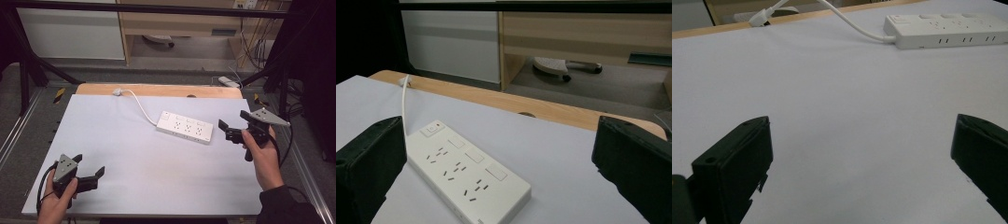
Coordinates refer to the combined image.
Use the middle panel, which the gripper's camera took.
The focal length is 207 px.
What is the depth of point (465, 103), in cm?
47.5
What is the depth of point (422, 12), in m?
1.604
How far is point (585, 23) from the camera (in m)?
1.182
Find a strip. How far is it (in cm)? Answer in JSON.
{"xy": [463, 176], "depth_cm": 28.1}
